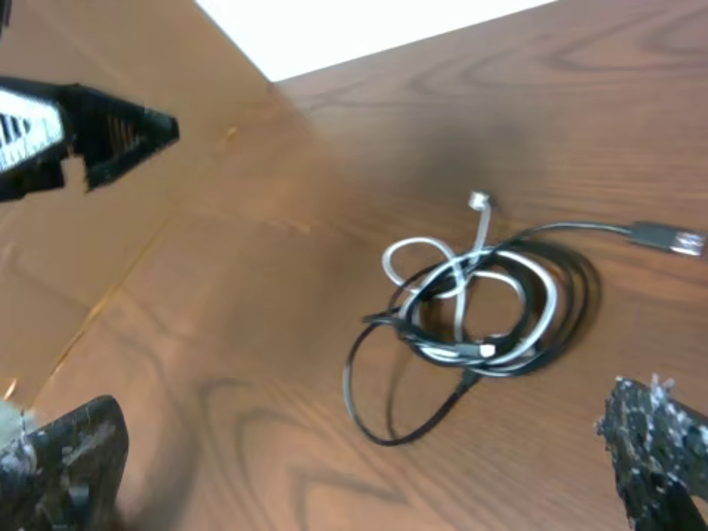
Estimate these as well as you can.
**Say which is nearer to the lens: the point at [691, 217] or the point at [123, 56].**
The point at [691, 217].

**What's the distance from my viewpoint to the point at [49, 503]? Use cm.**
7.5 centimetres.

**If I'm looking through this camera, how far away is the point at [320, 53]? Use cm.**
86.7 centimetres.

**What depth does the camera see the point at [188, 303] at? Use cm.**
69.3 centimetres.

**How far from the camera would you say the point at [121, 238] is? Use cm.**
93.6 centimetres.

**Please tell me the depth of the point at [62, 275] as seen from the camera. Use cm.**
88.6 centimetres.

